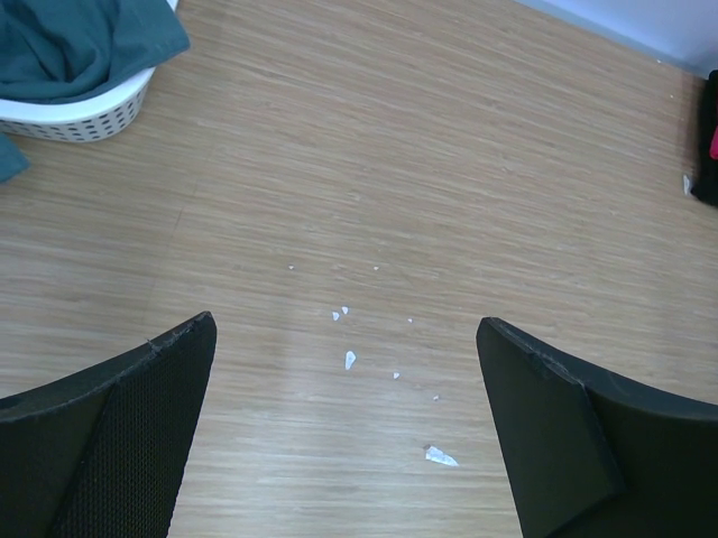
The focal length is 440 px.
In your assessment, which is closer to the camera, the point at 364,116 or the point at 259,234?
the point at 259,234

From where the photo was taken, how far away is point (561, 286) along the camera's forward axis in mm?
491

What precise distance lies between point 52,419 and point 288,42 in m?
0.456

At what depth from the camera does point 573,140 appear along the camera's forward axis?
1.785 ft

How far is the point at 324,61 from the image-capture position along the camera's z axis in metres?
0.453

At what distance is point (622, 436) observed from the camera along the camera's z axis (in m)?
0.071

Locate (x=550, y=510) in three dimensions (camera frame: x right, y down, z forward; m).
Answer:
(0.042, 0.053, 0.097)

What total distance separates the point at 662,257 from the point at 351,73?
0.446m

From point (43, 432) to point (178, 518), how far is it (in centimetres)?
32.4

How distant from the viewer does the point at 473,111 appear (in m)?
0.502

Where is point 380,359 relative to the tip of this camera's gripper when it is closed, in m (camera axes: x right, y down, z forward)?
(0.022, 0.063, 0.258)

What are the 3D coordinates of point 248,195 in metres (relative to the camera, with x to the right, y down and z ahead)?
(-0.101, -0.069, 0.399)

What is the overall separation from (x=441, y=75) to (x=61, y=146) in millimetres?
385

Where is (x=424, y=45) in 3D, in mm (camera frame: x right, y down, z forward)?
(74, -258, 500)

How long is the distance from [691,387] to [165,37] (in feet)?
2.134

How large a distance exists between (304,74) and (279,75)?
2.6 cm

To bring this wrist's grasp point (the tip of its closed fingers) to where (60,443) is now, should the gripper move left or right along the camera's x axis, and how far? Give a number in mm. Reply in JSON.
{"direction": "left", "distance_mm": 44}

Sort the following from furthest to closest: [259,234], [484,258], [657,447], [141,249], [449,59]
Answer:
[449,59] > [484,258] > [259,234] > [141,249] > [657,447]

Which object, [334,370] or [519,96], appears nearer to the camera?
[334,370]

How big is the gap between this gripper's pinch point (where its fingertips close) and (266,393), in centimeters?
24.7

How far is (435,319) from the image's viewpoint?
1.421ft

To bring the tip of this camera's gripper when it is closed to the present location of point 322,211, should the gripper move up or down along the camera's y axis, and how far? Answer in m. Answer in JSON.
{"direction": "up", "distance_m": 0.075}

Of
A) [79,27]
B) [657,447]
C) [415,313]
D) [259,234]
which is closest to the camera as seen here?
[657,447]

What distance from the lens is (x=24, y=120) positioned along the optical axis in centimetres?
27.5

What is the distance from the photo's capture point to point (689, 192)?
1.951 ft

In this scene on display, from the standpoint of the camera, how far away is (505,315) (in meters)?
0.460

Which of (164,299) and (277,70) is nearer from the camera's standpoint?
(164,299)
